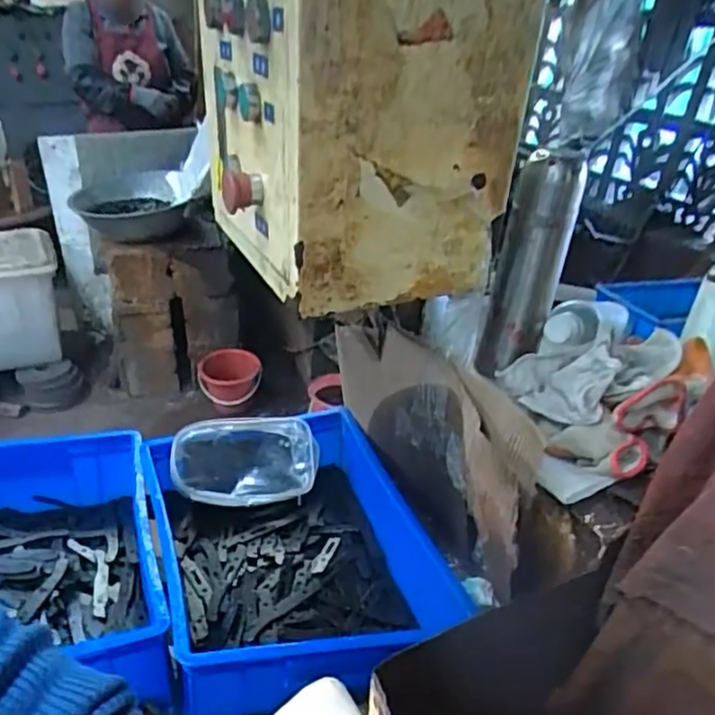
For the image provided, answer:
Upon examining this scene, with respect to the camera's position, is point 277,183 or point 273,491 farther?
point 273,491

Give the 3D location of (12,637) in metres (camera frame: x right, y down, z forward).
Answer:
(-0.168, 0.135, 0.278)

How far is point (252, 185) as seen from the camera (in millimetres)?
612

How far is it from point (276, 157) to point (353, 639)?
1.443 feet

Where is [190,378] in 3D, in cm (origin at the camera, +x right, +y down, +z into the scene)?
(-61.3, 8.0, 228.9)

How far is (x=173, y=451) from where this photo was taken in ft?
2.760

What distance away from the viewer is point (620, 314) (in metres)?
0.875

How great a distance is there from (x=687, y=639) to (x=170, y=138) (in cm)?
231.5

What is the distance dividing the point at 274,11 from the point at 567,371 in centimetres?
40.0

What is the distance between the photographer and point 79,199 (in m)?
2.145

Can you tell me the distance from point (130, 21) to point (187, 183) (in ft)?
2.306

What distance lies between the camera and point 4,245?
2333 millimetres

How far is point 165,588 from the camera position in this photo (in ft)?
1.988

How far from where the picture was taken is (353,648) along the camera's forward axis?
1.846 feet

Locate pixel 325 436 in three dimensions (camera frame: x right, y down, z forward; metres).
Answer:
(-0.050, 0.121, 0.943)

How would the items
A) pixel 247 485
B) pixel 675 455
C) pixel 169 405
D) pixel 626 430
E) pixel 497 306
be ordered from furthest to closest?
pixel 169 405, pixel 247 485, pixel 497 306, pixel 626 430, pixel 675 455

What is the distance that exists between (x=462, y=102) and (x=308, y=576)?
0.532 m

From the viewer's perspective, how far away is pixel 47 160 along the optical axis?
7.988 feet

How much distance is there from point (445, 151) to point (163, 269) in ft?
5.698

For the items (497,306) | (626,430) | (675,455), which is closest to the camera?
(675,455)

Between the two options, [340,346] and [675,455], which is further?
[340,346]

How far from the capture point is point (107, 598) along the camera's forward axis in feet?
2.344

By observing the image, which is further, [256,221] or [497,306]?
[497,306]
